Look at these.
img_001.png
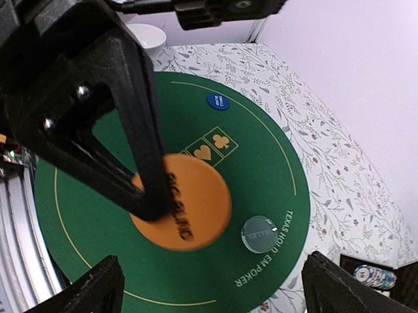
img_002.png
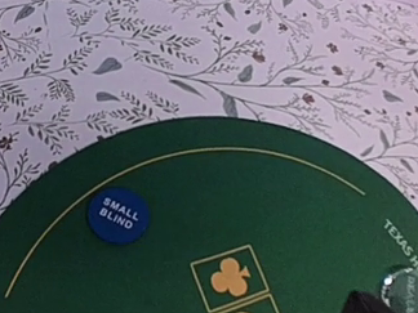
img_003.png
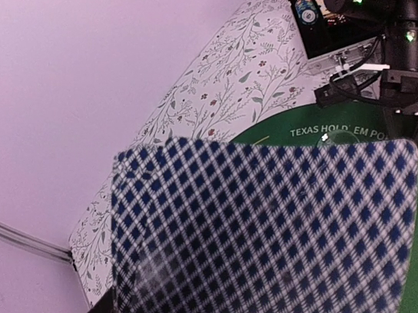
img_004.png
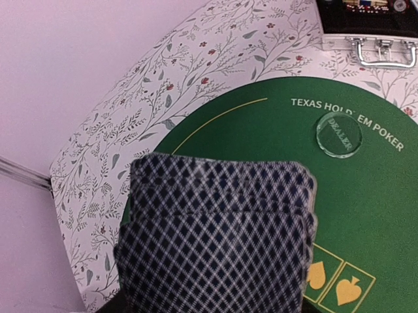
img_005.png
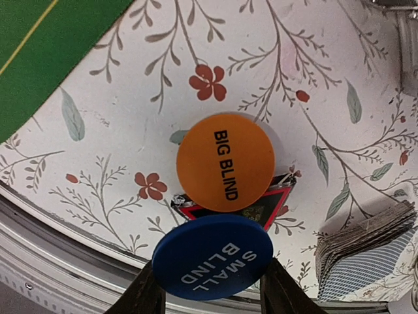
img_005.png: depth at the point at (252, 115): 11cm.
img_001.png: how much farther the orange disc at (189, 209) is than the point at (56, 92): 3cm.
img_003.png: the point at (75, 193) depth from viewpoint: 59cm.
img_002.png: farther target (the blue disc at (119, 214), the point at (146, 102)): The point at (146, 102).
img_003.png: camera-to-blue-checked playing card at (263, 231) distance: 5cm.
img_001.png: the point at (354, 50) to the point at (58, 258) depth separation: 25cm.
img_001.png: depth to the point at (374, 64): 44cm.
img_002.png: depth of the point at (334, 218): 41cm.
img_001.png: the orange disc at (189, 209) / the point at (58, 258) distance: 25cm.
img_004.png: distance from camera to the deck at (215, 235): 6cm.
